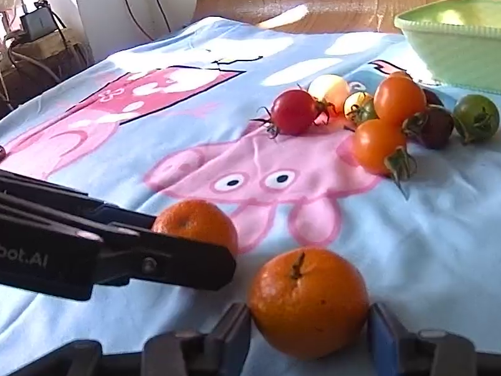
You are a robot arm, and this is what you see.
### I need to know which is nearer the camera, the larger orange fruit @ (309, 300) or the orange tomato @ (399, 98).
The larger orange fruit.

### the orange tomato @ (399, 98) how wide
1.2 in.

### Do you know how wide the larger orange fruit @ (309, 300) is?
1.4 in.

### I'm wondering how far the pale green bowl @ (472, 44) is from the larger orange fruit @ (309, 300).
10.1 in.

